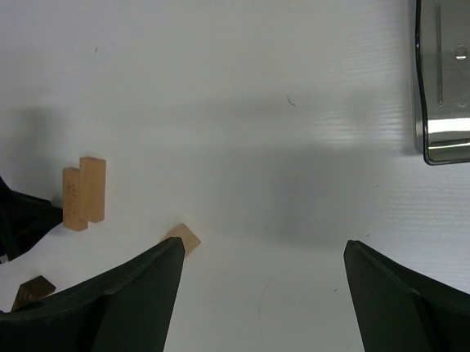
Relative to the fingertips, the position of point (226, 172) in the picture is higher.
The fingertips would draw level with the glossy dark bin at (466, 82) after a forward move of 15.4 centimeters.
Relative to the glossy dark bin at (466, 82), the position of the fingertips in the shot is lower.
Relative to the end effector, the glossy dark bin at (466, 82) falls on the right.
